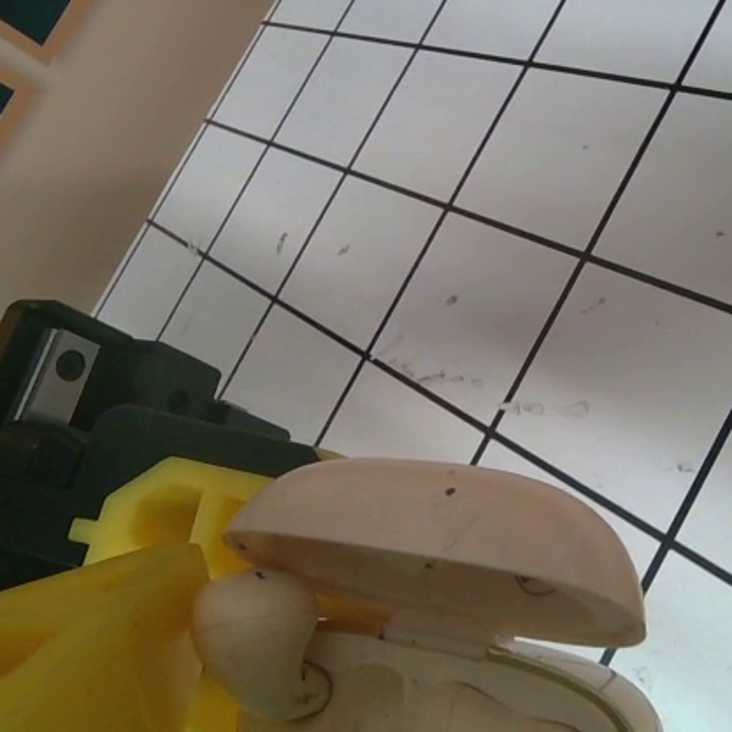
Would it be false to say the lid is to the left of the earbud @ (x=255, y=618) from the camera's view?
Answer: yes
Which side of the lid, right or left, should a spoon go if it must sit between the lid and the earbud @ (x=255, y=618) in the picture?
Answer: left
